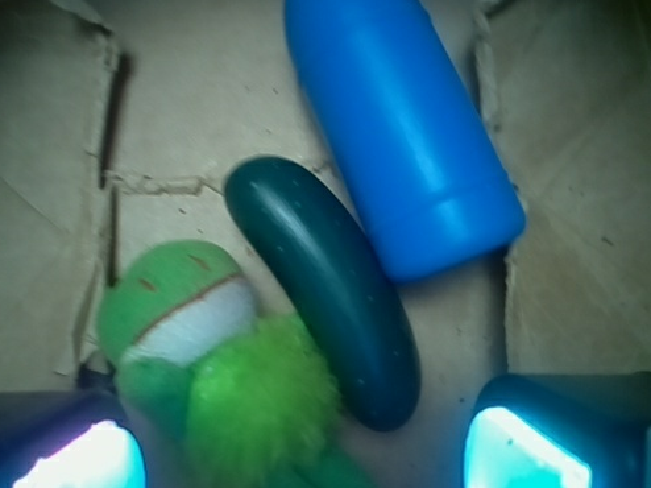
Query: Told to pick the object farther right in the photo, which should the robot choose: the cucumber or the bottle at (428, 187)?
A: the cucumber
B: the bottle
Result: B
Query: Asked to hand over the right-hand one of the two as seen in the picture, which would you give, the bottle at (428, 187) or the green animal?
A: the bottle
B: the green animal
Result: A
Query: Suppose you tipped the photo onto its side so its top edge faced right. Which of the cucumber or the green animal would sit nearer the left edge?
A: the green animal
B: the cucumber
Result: A
